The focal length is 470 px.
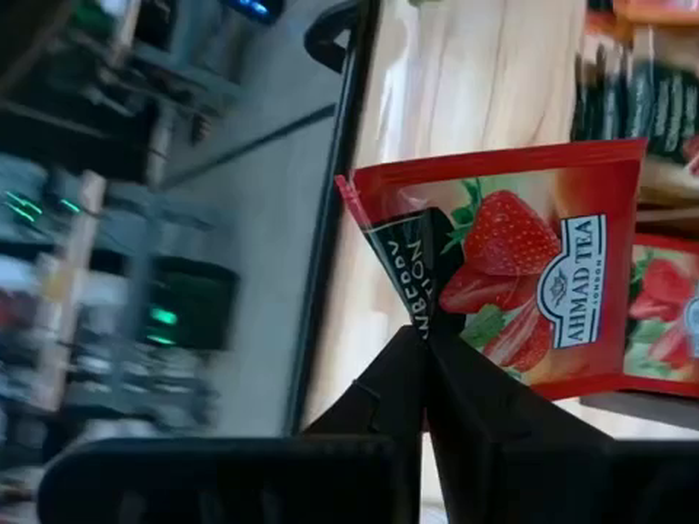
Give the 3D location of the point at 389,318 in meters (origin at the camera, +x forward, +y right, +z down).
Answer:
(0.391, 0.034, 0.047)

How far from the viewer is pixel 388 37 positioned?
481 mm

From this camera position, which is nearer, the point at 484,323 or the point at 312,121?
the point at 484,323

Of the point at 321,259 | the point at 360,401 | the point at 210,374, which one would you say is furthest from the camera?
the point at 210,374

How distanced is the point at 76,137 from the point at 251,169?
1.29 meters

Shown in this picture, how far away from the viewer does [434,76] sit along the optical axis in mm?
408

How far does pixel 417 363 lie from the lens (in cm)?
8.3

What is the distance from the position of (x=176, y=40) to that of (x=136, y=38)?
25.0cm

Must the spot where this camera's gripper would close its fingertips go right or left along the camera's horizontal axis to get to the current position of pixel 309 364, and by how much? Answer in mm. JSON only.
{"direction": "left", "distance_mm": 56}

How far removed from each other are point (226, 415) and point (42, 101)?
245.7 centimetres

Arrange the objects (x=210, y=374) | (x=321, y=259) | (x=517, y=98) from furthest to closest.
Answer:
1. (x=210, y=374)
2. (x=321, y=259)
3. (x=517, y=98)

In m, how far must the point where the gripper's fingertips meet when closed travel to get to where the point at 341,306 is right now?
0.35

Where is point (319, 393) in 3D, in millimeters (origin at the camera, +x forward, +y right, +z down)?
(453, -28, 126)

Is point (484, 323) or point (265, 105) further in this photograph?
point (265, 105)

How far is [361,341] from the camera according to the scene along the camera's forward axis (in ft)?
1.36

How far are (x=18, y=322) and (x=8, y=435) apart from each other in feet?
1.97

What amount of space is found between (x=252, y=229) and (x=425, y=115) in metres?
2.57

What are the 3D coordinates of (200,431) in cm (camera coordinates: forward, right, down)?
(289.8, -89.6, 102.6)

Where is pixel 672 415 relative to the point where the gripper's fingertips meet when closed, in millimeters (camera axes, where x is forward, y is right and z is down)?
(49, 96, 34)

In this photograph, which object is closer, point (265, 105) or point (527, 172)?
point (527, 172)

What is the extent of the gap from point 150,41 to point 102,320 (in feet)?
6.04

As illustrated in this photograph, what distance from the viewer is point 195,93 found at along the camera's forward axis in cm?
350.0

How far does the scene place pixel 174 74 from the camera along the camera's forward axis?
329.7 cm

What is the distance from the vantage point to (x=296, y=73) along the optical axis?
9.473ft

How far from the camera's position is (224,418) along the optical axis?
2666mm

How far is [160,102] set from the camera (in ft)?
11.77

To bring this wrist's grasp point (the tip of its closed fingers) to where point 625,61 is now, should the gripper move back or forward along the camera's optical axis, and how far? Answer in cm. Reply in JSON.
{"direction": "forward", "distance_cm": 8.4}
